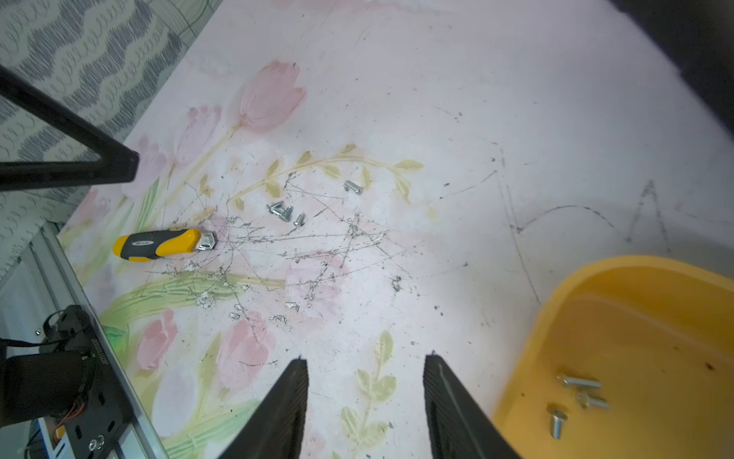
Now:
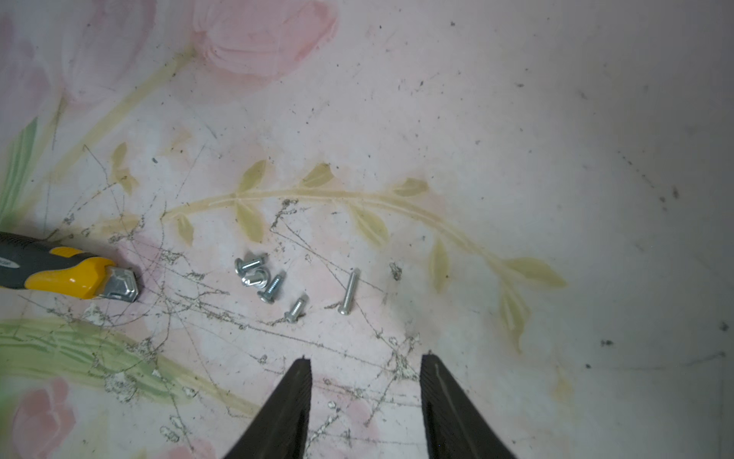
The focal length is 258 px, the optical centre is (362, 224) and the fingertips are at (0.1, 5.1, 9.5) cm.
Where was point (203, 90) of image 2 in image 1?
[246, 138]
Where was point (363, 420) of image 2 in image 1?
[339, 265]
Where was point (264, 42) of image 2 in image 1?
[274, 110]
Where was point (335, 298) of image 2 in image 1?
[318, 210]
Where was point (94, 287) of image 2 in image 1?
[192, 243]
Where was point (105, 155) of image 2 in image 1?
[196, 183]
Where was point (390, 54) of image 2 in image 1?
[332, 98]
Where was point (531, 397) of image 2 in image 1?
[419, 221]
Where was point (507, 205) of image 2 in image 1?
[392, 141]
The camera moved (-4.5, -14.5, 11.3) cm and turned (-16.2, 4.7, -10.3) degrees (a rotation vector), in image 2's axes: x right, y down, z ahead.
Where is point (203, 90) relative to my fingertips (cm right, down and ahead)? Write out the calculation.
Same point in image 1: (246, 138)
Lens distortion: small
Corrected for the turn = (246, 138) rotated by (16.2, -4.7, 10.3) degrees = (226, 12)
Parallax in y = 12 - 90 = -78 px
Pixels from centre = 12 - 224 = -212 px
Depth = (focal length * move down - pixels from centre * move ahead) / parallax = (258 * (-14.5) - (-212) * 11.3) / (-78) = (-3741 - (-2395.6)) / (-78) = -1345.4 / (-78) = 17.2 cm
Right of the camera ~ -10.7 cm
Down from the camera ~ -8.3 cm
Offset = (right, down, depth) - fingertips = (-10.7, -8.3, 17.2) - (0.1, 5.1, 9.5) = (-10.8, -13.4, 7.7) cm
Between the fingers? no
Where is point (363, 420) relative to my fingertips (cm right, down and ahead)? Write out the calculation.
Same point in image 1: (339, 265)
Lens distortion: small
Corrected for the turn = (339, 265) rotated by (16.2, -4.7, 10.3) degrees = (317, 185)
Parallax in y = 185 - 420 = -235 px
Pixels from centre = 185 - 224 = -39 px
Depth = (focal length * move down - pixels from centre * move ahead) / parallax = (258 * (-14.5) - (-39) * 11.3) / (-235) = (-3741 - (-440.7)) / (-235) = -3300.3 / (-235) = 14.0 cm
Right of the camera ~ 0.0 cm
Down from the camera ~ 10.0 cm
Offset = (right, down, depth) - fingertips = (0.0, 10.0, 14.0) - (0.1, 5.1, 9.5) = (-0.1, 4.9, 4.5) cm
Between the fingers? no
